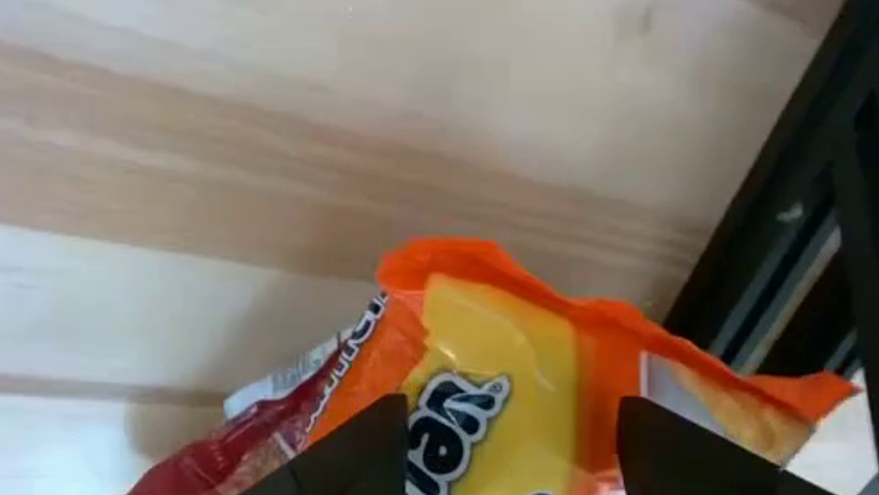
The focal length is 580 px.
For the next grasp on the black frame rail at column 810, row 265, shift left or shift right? right
